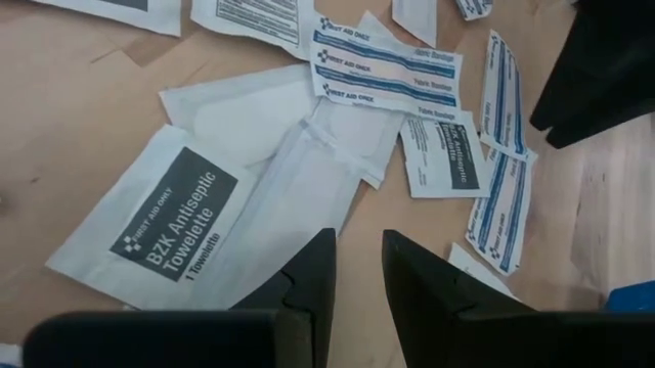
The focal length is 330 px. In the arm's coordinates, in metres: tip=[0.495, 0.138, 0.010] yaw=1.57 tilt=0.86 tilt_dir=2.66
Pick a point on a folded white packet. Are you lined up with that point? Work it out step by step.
Folded white packet: pixel (306, 179)
Spot straight below the gripper: (332, 249)
Offset right in the image: about -0.012 m
Offset up in the image: about 0.026 m
Image right, in the arm's axes = (cos(yaw), sin(yaw)) = (cos(1.57), sin(1.57)) = (0.001, 1.000)
Image up, in the arm's axes = (-sin(yaw), cos(yaw)) = (-1.000, 0.001)
Move = offset right * image right + offset up * image up = -0.012 * (0.001, 1.000) + 0.026 * (-1.000, 0.001) = (-0.026, -0.012) m
New position = tip + move = (0.495, 0.138) + (-0.026, -0.012) = (0.469, 0.126) m
Length of the move = sqrt((-0.026)^2 + (-0.012)^2) = 0.029 m
Lined up (within 0.02 m)? 0.029 >= 0.02, so no
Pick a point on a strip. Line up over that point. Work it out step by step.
Strip: pixel (387, 67)
Spot straight below the gripper: (332, 249)
Offset right in the image: about 0.028 m
Offset up in the image: about 0.092 m
Image right, in the arm's axes = (cos(yaw), sin(yaw)) = (cos(1.57), sin(1.57)) = (0.001, 1.000)
Image up, in the arm's axes = (-sin(yaw), cos(yaw)) = (-1.000, 0.001)
Move = offset right * image right + offset up * image up = 0.028 * (0.001, 1.000) + 0.092 * (-1.000, 0.001) = (-0.092, 0.028) m
New position = tip + move = (0.495, 0.138) + (-0.092, 0.028) = (0.403, 0.166) m
Length of the move = sqrt((-0.092)^2 + 0.028^2) = 0.096 m
Lined up before moving (within 0.02 m)? 0.096 >= 0.02, so no
